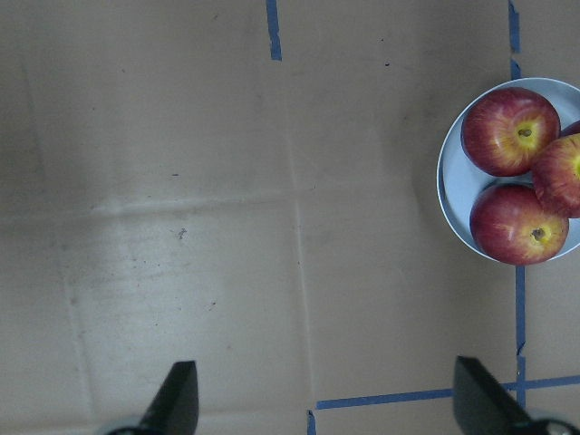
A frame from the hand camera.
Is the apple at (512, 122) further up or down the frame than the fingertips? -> Up
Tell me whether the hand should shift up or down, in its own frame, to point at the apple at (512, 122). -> Up
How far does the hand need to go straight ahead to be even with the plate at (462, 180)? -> 274 mm
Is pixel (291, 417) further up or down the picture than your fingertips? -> Down
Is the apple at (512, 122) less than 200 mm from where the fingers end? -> Nope
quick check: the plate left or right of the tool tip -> Right
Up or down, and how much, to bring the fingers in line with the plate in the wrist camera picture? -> Up: 68 mm
